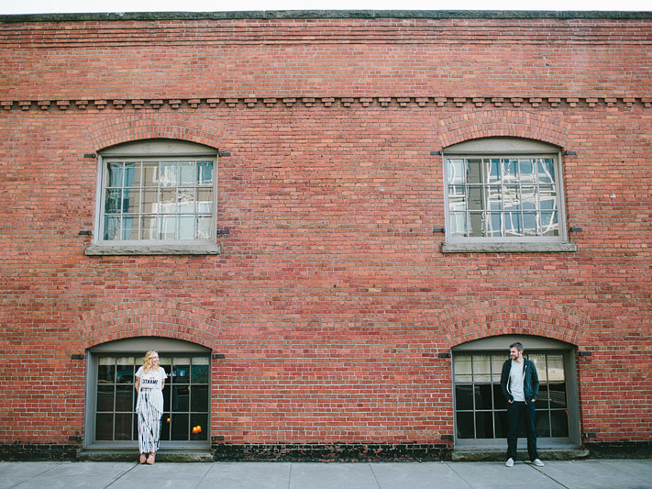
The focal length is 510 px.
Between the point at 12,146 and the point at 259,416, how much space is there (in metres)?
6.00

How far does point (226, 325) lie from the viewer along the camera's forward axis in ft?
26.4

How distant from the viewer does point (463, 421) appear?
8.22m

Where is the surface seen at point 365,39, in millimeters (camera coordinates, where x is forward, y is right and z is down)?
(8700, 664, -3454)

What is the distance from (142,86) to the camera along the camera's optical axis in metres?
8.53

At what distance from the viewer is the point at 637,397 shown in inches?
317

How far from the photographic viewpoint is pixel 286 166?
8.41 m

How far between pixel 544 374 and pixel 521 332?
3.11 ft

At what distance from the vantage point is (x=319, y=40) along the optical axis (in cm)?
868

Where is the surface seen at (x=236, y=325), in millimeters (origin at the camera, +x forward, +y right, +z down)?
(8047, -1411, 1266)

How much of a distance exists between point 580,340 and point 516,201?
242 centimetres

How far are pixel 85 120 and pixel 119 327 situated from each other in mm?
3492

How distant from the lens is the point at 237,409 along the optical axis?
25.8ft

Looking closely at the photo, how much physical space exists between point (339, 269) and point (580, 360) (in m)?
3.99

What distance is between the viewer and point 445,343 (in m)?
8.04

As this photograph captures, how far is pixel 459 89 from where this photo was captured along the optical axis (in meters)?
8.59

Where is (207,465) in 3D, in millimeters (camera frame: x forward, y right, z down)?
(7561, -1747, 3261)

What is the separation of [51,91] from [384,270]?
628 centimetres
